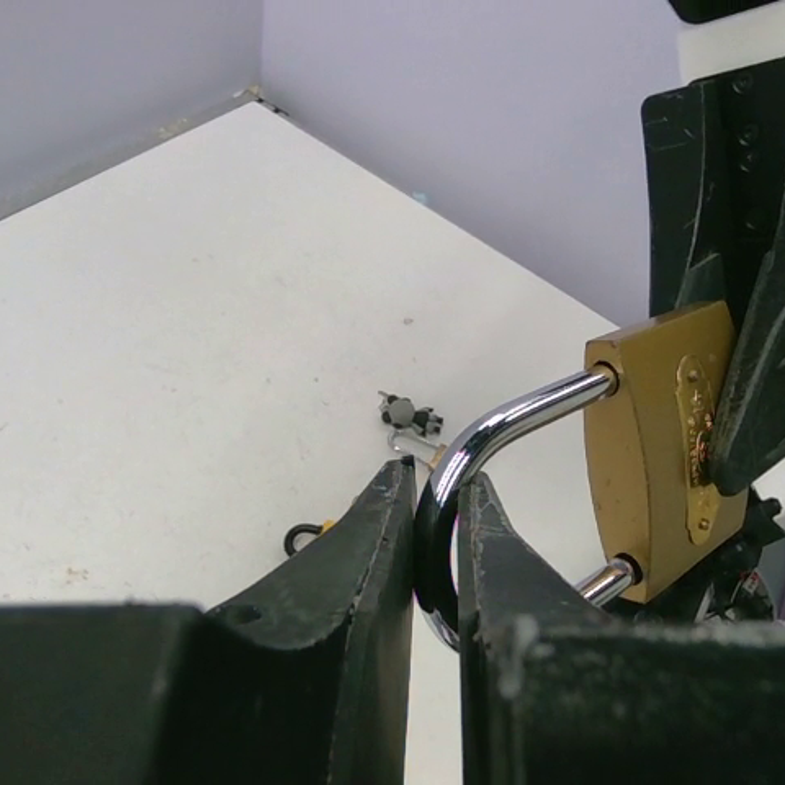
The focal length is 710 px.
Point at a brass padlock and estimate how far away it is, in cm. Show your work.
Position in the image: (668, 519)
Edge pixels: (654, 318), (672, 581)
Span in pixels = sqrt((672 - 654)**2 + (581 - 318)**2) = 264 px
Actual span ~ 6.4 cm
Distance from the camera = focal length * actual span / span in pixels = 710 * 6.4 / 264 = 17.2 cm
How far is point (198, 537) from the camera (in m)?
0.570
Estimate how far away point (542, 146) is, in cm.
82.1
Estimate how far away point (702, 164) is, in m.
0.209
